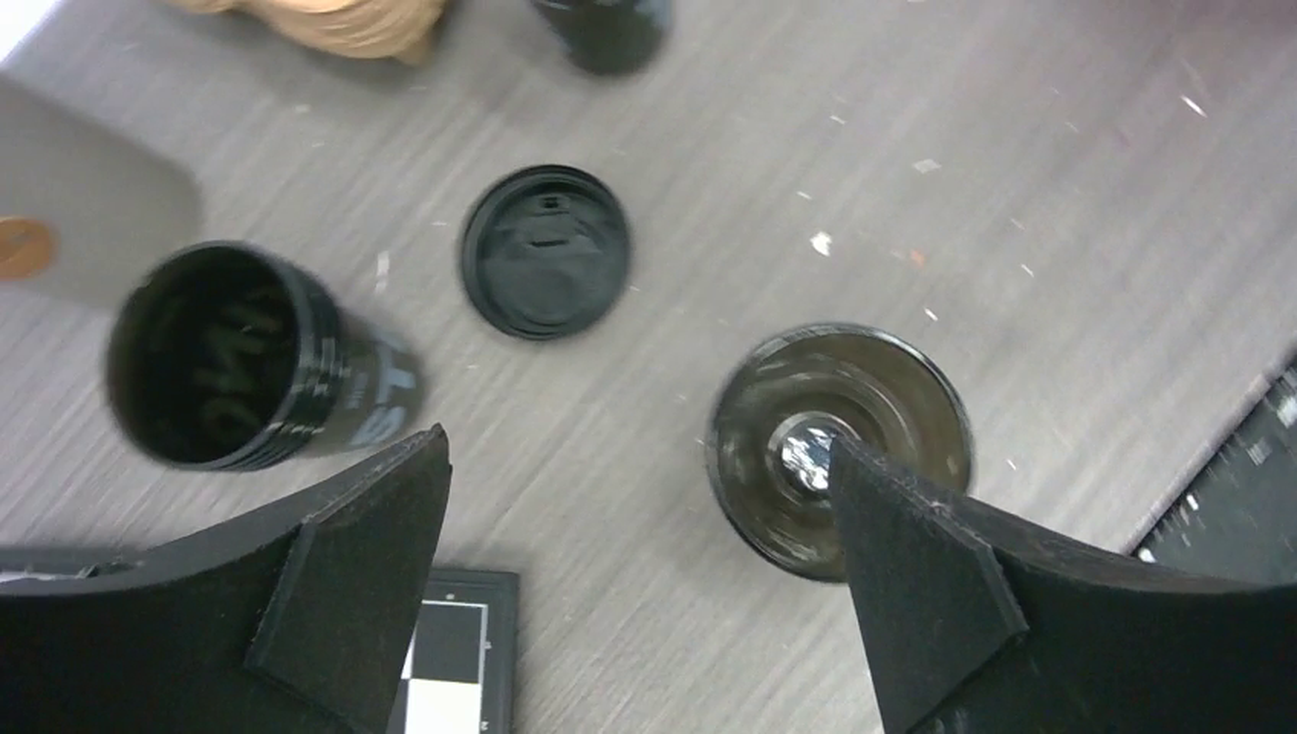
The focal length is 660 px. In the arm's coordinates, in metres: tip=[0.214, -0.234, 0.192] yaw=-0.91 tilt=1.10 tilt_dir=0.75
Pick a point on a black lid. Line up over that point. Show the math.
Black lid: at (546, 233)
Where the gripper would land: (704, 485)
Error right in the picture ≈ -0.080 m
Error up in the picture ≈ 0.130 m
Picture right, in the arm's axes = (cos(yaw), sin(yaw)) = (cos(-0.91), sin(-0.91)) = (0.614, -0.790)
Picture up, in the arm's axes = (-sin(yaw), cos(yaw)) = (0.790, 0.614)
Move = error right * picture right + error up * picture up = -0.080 * (0.614, -0.790) + 0.130 * (0.790, 0.614) = (0.054, 0.143) m
Target = tip + move = (0.214, -0.234) + (0.054, 0.143) = (0.268, -0.091) m
Length of the move = sqrt(0.054^2 + 0.143^2) = 0.153 m
Lined up before moving (within 0.02 m)? 0.153 >= 0.02, so no
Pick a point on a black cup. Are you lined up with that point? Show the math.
Black cup: at (259, 381)
Where the gripper would land: (704, 485)
Error right in the picture ≈ -0.207 m
Error up in the picture ≈ 0.048 m
Picture right, in the arm's axes = (cos(yaw), sin(yaw)) = (cos(-0.91), sin(-0.91)) = (0.614, -0.790)
Picture up, in the arm's axes = (-sin(yaw), cos(yaw)) = (0.790, 0.614)
Move = error right * picture right + error up * picture up = -0.207 * (0.614, -0.790) + 0.048 * (0.790, 0.614) = (-0.089, 0.193) m
Target = tip + move = (0.214, -0.234) + (-0.089, 0.193) = (0.125, -0.041) m
Length of the move = sqrt((-0.089)^2 + 0.193^2) = 0.213 m
Lined up (within 0.02 m)? 0.213 >= 0.02, so no
